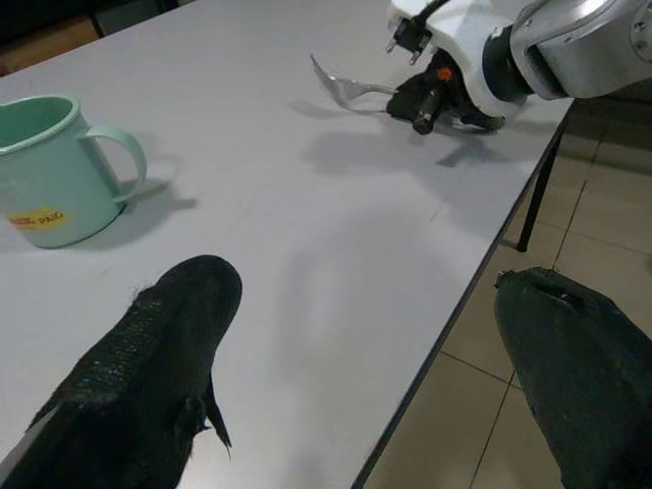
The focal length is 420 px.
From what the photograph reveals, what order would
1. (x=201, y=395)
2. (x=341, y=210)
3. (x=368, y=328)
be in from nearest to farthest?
1. (x=201, y=395)
2. (x=368, y=328)
3. (x=341, y=210)

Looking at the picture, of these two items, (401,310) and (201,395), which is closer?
(201,395)

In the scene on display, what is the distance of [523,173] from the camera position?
0.300 meters

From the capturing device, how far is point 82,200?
285 mm

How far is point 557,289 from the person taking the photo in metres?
0.083

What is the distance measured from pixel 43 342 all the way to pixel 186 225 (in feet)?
0.374

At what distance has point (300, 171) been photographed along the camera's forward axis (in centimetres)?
33.3

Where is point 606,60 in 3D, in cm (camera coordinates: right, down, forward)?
(14.5, -9.7, 21.5)

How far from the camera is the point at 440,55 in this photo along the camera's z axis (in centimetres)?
29.6

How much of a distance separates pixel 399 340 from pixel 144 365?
0.580 ft

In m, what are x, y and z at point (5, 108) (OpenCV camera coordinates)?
(-0.226, -0.095, 0.287)

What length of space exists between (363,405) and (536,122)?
0.914ft

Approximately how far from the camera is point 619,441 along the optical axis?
6.2 cm

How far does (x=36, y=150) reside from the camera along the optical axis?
24.8 centimetres

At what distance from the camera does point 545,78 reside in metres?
0.245

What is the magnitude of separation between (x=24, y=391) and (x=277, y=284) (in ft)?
0.483

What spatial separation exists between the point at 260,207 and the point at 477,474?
28.74 inches

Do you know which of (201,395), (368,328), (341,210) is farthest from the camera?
(341,210)

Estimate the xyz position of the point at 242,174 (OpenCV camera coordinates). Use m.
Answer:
(-0.071, -0.057, 0.339)

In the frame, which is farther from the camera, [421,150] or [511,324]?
[421,150]

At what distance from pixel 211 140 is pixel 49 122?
0.126 m

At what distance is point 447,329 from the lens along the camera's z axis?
0.232 m

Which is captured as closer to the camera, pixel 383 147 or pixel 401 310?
pixel 401 310
